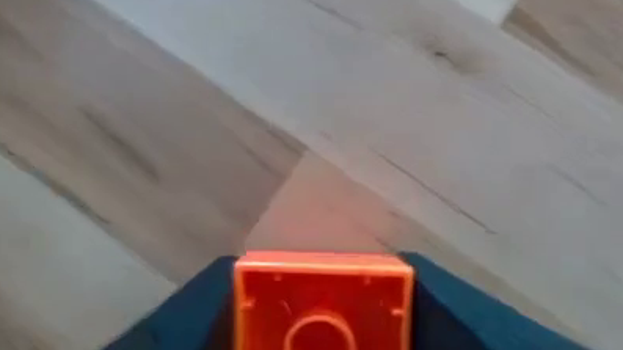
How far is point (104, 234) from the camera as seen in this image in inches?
4.59

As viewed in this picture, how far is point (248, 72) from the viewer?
115mm

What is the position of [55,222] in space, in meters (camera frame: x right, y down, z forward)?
(-0.062, 0.011, 0.117)

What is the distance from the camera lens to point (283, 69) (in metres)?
0.11

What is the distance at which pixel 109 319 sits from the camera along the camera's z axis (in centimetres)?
11.6

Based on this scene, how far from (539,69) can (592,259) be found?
0.04 meters

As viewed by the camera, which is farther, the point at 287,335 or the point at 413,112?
the point at 413,112

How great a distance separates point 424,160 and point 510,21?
34mm

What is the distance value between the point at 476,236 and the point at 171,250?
0.221ft

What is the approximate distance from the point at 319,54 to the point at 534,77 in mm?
45

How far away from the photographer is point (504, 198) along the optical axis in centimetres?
11.1

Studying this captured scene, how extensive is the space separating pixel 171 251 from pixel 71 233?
0.084 ft

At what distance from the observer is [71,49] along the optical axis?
11.8cm

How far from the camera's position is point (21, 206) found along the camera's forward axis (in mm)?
118

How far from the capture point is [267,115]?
0.11 m

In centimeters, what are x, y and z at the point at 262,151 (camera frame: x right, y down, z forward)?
(-1.1, -0.5, 11.4)

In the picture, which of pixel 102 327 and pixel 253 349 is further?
pixel 102 327

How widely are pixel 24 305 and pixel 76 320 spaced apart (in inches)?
0.55

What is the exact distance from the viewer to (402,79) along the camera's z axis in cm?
11.3

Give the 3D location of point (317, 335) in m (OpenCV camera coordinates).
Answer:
(0.001, 0.028, 0.090)

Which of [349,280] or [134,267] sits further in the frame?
[134,267]
